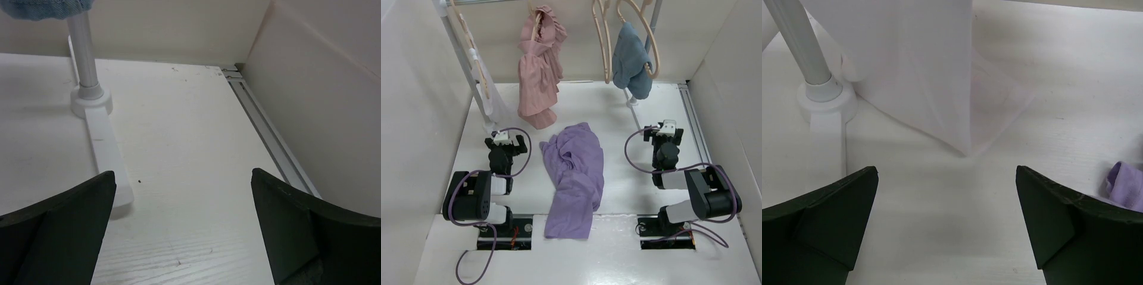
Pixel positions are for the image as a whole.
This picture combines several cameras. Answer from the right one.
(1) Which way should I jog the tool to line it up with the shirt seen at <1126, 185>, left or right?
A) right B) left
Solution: A)
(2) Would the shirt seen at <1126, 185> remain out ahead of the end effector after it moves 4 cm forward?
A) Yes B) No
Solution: B)
